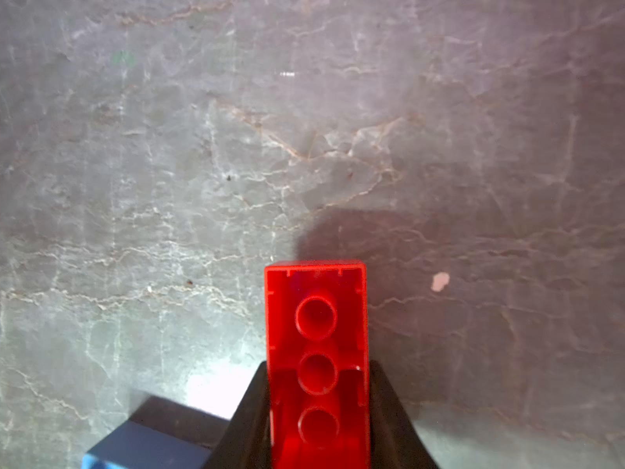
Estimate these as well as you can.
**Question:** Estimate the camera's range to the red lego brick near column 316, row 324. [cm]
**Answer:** I'd say 8.0 cm.

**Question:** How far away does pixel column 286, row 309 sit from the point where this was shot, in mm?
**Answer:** 84 mm, roughly.

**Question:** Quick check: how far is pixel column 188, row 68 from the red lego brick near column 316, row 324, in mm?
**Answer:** About 116 mm apart.

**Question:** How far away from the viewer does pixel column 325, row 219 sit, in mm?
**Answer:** Estimated at 105 mm.

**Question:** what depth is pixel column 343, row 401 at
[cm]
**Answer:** I'd say 8.0 cm.

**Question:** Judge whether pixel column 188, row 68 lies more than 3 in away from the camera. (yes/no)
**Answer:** Yes

